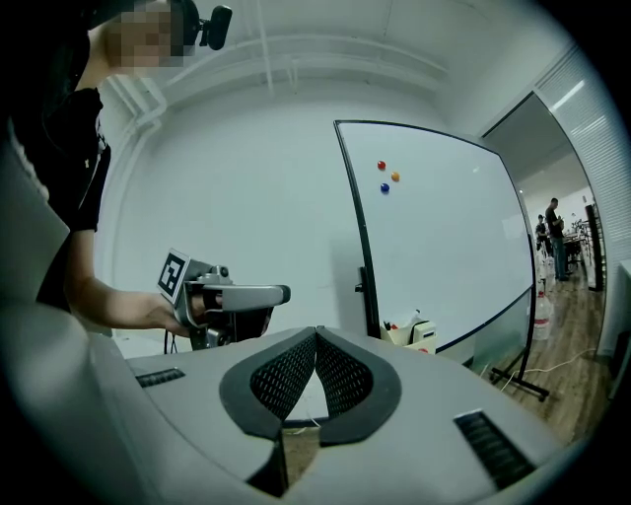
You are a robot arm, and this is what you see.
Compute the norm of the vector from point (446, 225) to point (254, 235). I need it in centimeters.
Roughly 91.3 centimeters in a straight line.
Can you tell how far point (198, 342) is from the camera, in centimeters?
Maybe 15.2 centimeters.
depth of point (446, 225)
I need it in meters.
I'd say 0.421 meters.
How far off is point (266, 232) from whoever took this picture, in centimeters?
It's about 84.3 centimeters away.
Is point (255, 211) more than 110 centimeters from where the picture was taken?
No
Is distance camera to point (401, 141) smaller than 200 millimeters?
No
